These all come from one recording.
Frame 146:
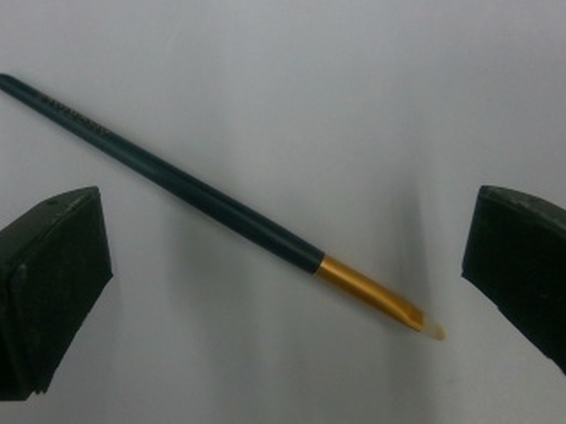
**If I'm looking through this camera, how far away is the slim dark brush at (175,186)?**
11.5 cm

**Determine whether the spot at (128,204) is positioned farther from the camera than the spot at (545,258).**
yes

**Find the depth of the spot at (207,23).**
11.7 cm

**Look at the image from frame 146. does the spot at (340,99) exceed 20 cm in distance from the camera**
no

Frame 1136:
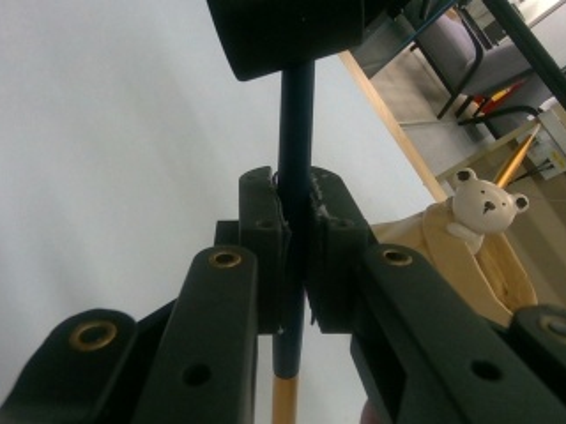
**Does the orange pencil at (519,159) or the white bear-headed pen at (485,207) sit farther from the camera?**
the orange pencil

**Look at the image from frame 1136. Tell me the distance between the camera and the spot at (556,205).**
133.9 cm

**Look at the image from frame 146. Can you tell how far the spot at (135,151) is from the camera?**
11.4 cm

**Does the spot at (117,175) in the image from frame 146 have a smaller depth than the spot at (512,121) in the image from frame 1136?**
yes

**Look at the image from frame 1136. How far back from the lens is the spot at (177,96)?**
22.7 cm

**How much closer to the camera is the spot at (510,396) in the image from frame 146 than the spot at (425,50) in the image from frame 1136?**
300.6 cm

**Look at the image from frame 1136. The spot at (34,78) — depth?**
16.9 cm

